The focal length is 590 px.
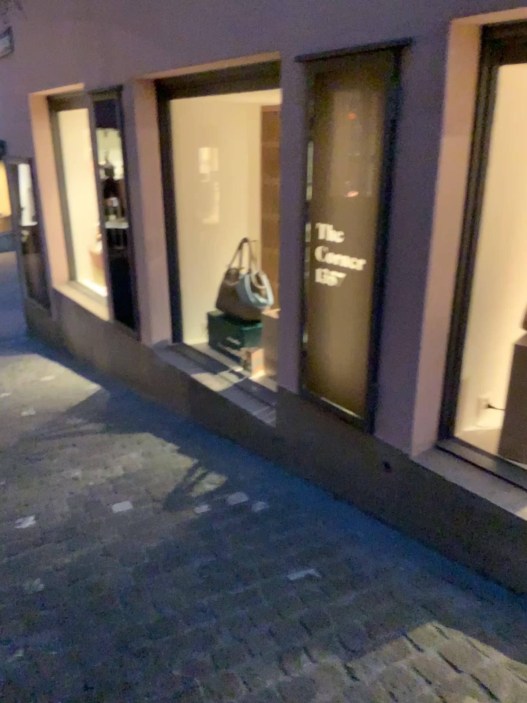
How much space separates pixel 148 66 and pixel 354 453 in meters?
2.41

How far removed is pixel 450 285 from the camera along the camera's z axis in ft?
7.07

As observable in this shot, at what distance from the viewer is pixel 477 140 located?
6.75 feet

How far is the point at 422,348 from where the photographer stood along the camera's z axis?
216 centimetres

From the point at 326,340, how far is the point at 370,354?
10.2 inches

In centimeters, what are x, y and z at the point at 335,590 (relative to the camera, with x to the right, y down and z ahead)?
(25, 84, 200)

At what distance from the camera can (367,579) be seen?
2.05 metres

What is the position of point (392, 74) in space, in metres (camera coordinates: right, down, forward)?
(0.43, -0.88, 1.92)

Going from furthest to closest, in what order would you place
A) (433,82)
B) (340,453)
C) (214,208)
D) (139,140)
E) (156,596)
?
(214,208), (139,140), (340,453), (156,596), (433,82)

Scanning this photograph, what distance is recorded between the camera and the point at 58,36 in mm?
4078

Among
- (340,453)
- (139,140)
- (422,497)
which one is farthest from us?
(139,140)

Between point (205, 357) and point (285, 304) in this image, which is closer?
point (285, 304)

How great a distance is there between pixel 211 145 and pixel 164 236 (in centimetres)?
70

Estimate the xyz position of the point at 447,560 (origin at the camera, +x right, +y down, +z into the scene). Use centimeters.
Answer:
(68, 79, 215)

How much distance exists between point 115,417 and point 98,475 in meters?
0.89

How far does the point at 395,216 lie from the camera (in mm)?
2027

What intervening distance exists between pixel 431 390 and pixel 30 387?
357 centimetres

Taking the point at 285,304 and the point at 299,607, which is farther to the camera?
the point at 285,304

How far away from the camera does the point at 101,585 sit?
2.13m

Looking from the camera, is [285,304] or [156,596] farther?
[285,304]

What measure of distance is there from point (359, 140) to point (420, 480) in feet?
4.16

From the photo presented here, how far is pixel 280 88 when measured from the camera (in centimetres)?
241

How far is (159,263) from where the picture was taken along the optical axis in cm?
401
